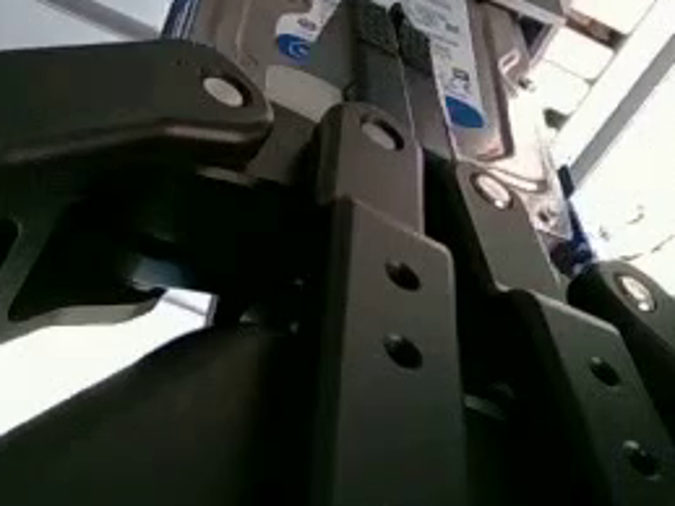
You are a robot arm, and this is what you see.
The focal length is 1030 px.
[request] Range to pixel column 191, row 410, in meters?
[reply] roughly 0.081 m
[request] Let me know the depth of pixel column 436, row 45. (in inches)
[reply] roughly 11.5 in
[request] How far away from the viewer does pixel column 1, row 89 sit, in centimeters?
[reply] roughly 9.4 cm
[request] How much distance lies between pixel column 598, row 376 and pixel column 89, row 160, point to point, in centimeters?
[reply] roughly 5.2 cm
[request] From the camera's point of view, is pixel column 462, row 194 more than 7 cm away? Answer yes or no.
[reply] yes
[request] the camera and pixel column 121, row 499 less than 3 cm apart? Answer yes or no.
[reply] no
